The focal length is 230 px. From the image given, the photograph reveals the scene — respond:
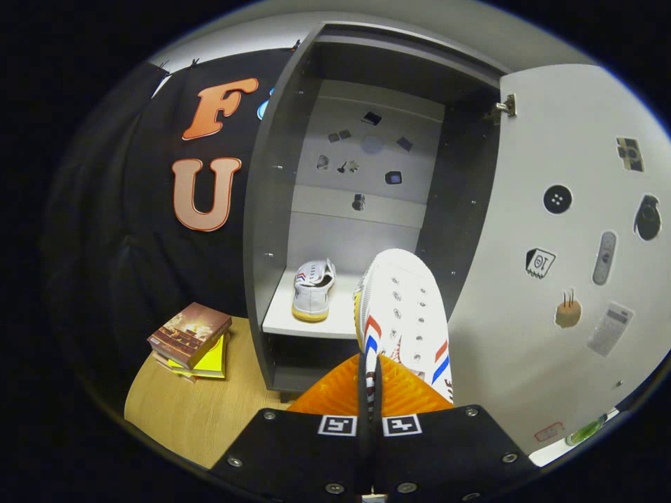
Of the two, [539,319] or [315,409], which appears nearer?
[315,409]

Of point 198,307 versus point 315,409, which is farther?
point 198,307

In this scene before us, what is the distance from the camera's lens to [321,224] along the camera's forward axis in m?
0.572

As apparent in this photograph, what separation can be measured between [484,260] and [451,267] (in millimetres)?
103

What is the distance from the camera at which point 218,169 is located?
618 millimetres

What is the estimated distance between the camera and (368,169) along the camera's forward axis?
0.535 metres

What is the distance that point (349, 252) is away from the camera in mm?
599

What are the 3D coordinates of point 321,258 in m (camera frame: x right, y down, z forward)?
(-0.036, 0.022, 0.604)

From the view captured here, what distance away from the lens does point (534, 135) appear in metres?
0.176

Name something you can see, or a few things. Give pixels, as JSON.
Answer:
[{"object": "grey open shoe cabinet", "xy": [281, 209]}, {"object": "cabinet door", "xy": [581, 279]}, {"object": "wooden bench", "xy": [197, 412]}]

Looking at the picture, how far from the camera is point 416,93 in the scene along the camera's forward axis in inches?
17.54

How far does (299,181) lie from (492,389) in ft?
2.013

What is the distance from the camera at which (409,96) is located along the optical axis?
464 millimetres

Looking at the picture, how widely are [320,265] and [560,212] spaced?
43.4 cm

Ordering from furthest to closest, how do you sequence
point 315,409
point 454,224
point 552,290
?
1. point 454,224
2. point 552,290
3. point 315,409

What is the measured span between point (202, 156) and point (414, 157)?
0.656 metres

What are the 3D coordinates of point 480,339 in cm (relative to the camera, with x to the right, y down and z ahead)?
(21.0, 15.0, 26.5)

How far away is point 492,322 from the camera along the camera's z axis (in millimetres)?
250
